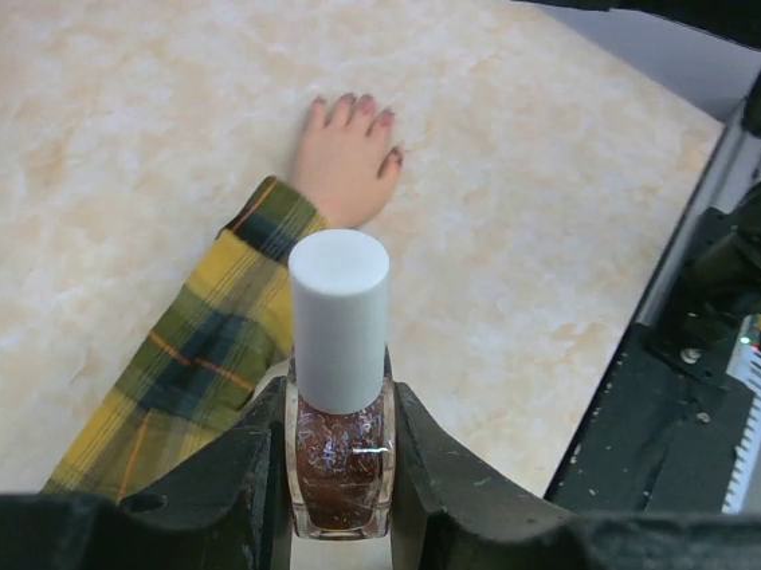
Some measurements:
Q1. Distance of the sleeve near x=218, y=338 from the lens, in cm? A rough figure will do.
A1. Around 36 centimeters

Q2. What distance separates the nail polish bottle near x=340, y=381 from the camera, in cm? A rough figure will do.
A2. Around 10 centimeters

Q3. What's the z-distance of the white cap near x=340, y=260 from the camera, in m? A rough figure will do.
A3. Around 0.09 meters

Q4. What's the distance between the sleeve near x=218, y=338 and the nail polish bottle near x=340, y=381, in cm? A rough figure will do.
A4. Around 28 centimeters

